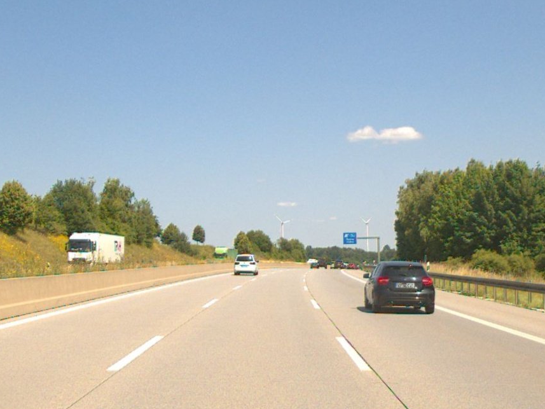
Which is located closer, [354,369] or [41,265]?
[354,369]

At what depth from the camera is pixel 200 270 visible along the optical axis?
77.4 metres

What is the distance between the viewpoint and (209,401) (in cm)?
1087

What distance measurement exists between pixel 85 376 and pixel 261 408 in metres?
3.49

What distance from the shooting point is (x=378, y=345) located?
60.3ft

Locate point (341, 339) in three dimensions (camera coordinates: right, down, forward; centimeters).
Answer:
(128, 242, 1906)

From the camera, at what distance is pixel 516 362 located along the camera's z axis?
15226 mm

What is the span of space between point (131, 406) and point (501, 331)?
508 inches

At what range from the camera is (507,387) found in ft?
40.1

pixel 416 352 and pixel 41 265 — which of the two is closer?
pixel 416 352

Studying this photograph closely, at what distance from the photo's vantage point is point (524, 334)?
20.9 m

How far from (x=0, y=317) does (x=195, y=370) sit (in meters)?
11.4

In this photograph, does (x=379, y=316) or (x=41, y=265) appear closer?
(x=379, y=316)

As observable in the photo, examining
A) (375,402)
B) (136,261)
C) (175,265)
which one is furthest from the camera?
(175,265)

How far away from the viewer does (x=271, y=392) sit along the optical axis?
38.0 ft

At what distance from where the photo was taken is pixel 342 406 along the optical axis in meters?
10.6

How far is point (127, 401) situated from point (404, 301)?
1753 cm

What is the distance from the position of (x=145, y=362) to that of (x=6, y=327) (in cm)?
791

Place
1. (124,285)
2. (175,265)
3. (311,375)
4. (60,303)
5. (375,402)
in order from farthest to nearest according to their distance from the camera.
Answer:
1. (175,265)
2. (124,285)
3. (60,303)
4. (311,375)
5. (375,402)

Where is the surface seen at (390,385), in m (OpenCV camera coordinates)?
(1.43, 2.09, 12.37)

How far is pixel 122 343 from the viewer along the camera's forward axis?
17.9 meters

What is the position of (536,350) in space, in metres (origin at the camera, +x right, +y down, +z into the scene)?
(4.47, 2.37, 17.25)

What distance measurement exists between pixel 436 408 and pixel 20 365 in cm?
637
